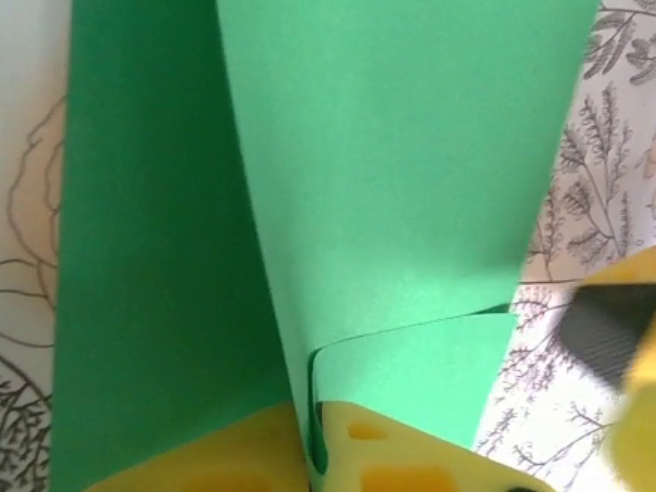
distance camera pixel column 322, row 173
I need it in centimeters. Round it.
9 centimeters from the camera.
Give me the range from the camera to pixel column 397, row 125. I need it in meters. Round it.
0.10 meters or so.
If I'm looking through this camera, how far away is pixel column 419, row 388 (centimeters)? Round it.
Its depth is about 13 centimeters.
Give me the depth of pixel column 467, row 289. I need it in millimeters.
Around 133 millimeters.
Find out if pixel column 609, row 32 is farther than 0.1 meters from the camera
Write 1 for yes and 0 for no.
1
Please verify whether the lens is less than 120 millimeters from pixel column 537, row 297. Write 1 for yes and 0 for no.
0
